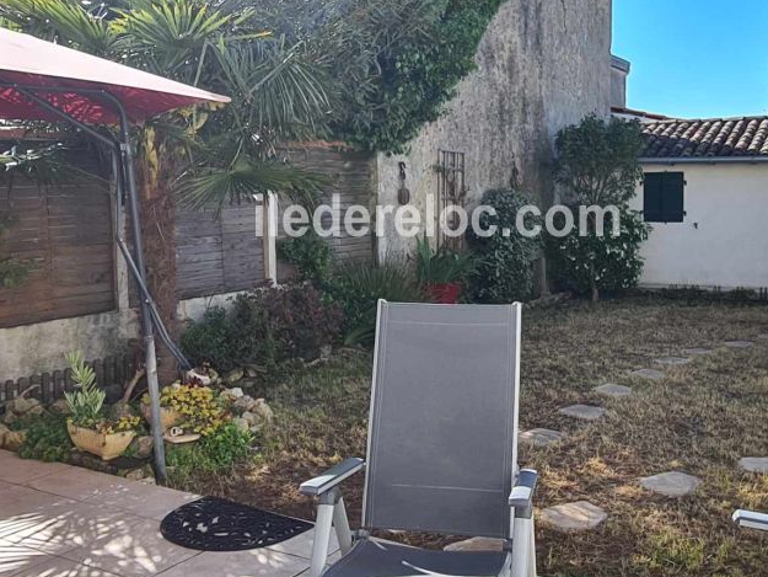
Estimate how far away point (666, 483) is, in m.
5.086
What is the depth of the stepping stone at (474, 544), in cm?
426.8
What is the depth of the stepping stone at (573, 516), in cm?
453.9
